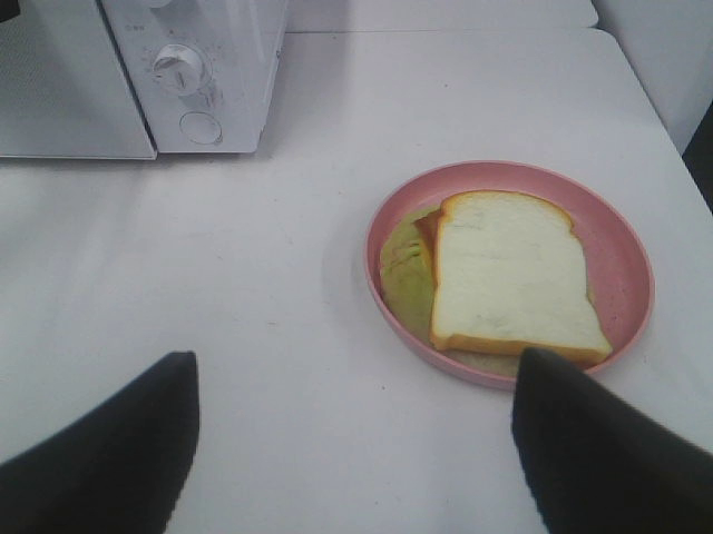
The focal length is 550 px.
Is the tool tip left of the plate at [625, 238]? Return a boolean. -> True
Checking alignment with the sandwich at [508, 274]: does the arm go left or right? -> right
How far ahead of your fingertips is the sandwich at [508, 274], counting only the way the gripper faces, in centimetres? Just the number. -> 24.3
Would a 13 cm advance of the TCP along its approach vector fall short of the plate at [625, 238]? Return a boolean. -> True
